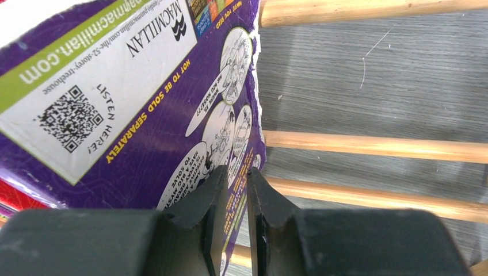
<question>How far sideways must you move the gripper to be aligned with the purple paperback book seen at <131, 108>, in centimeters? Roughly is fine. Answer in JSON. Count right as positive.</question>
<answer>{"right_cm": -3}</answer>
